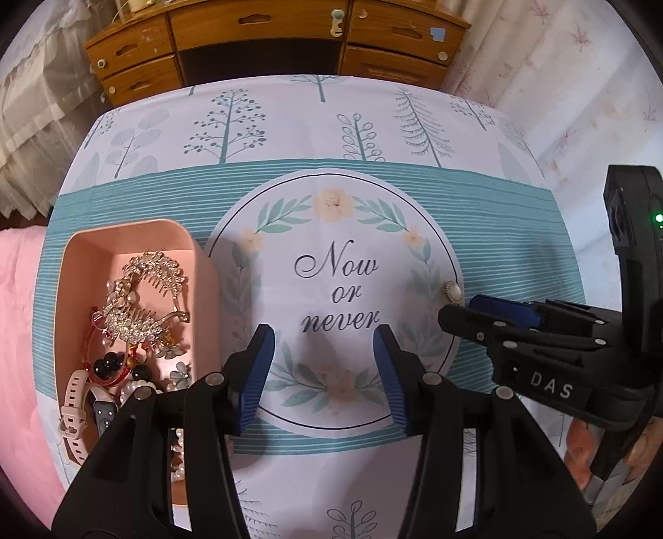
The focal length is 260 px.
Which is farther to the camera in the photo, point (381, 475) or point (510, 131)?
point (510, 131)

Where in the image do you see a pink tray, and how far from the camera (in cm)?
(124, 236), 13.7 cm

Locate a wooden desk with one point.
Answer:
[257,25]

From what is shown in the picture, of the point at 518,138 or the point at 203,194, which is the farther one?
the point at 518,138

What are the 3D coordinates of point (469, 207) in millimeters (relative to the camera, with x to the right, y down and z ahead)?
(138, -51, 211)

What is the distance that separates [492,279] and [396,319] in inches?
4.02

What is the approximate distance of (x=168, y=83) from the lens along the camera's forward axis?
552mm

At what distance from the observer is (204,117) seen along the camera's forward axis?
0.22m

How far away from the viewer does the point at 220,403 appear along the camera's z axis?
6.8cm

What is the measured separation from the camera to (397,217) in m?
0.20

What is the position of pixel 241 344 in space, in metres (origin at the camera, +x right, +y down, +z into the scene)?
(-0.055, 0.054, 0.154)

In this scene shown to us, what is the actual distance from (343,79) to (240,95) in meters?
0.13

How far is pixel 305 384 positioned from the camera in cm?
15.0

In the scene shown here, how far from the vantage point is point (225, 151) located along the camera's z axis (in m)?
0.20

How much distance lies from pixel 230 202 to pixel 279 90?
0.531ft

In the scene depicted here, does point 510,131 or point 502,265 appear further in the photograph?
point 510,131

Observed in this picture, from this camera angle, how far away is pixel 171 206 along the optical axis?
181mm

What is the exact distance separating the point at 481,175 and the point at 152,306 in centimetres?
33.0

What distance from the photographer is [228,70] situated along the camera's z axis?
22.37 inches
